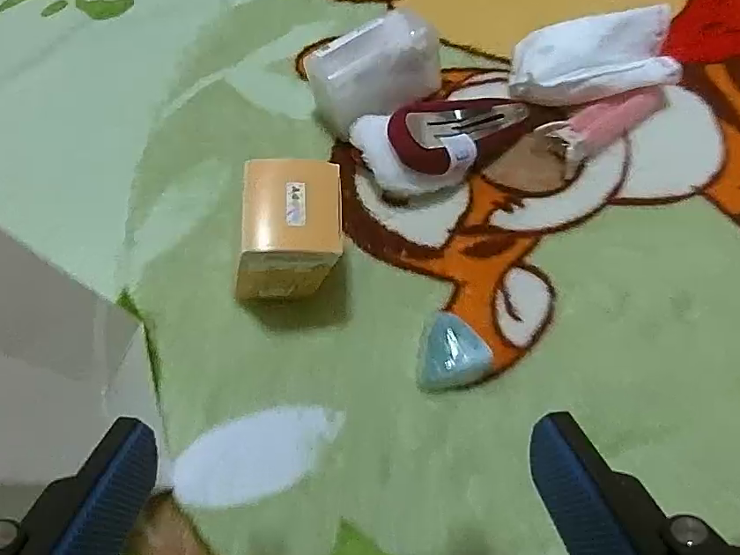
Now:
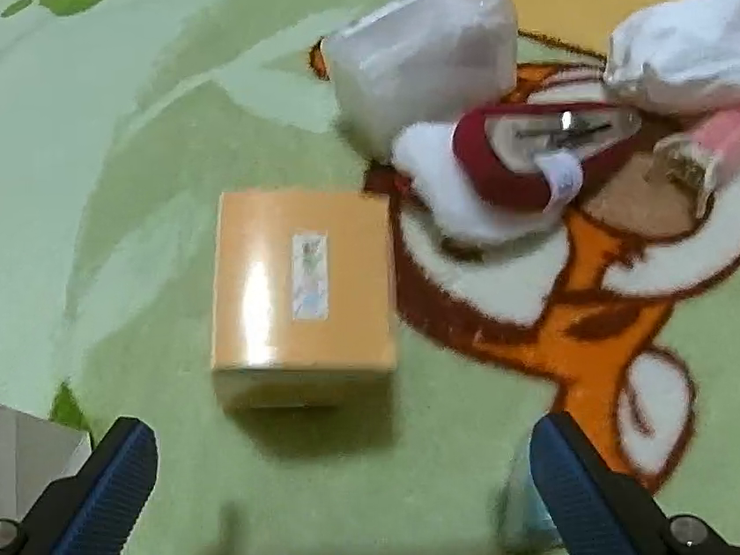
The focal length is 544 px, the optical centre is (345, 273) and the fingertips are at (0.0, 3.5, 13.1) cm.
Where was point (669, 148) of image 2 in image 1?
[545, 131]
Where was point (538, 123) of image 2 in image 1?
[444, 116]
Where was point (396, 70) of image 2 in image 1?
[353, 80]
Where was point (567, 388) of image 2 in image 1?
[461, 286]
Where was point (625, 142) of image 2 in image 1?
[516, 126]
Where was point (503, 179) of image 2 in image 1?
[417, 153]
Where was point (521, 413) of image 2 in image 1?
[428, 301]
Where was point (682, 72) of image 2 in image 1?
[555, 78]
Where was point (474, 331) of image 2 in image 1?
[401, 250]
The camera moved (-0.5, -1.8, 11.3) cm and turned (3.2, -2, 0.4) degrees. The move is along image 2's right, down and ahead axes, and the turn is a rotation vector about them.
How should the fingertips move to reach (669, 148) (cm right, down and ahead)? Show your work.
Same point in image 1: (545, 131)
Lens distortion: too large to triangulate
Depth: about 20.5 cm
Right of the camera: about 14.3 cm
Down from the camera: about -5.5 cm
From the fingertips = (right, down, depth) - fingertips = (14.3, -5.5, 20.5) - (0.0, 3.5, 13.1) = (14.3, -9.0, 7.4) cm
Would the fingertips close on that exact spot? no
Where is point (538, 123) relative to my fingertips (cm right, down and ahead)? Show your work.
Same point in image 1: (444, 116)
Lens distortion: too large to triangulate
Depth: about 19.8 cm
Right of the camera: about 7.6 cm
Down from the camera: about -5.9 cm
From the fingertips = (right, down, depth) - fingertips = (7.6, -5.9, 19.8) - (0.0, 3.5, 13.1) = (7.6, -9.4, 6.7) cm
Would the fingertips close on that exact spot? no
